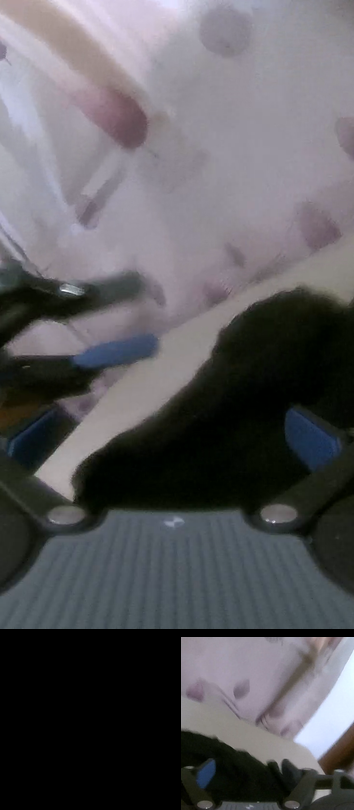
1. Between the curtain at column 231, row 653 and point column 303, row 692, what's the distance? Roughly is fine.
306 mm
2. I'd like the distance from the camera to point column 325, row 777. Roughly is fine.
87 mm
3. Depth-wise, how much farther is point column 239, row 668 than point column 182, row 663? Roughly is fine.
96 mm
